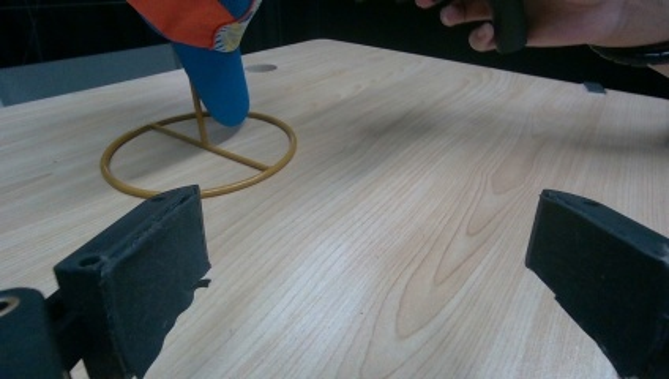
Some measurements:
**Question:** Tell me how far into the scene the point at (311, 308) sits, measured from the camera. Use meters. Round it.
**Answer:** Close to 0.17 meters.

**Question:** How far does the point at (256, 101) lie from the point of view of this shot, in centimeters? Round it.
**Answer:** Close to 40 centimeters.

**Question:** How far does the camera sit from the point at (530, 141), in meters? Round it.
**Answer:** Estimated at 0.33 meters.

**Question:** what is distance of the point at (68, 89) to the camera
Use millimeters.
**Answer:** Somewhere near 1444 millimeters.

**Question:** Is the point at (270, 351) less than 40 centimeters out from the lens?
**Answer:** Yes

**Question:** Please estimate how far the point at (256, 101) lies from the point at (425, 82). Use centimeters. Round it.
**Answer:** Around 24 centimeters, point to point.

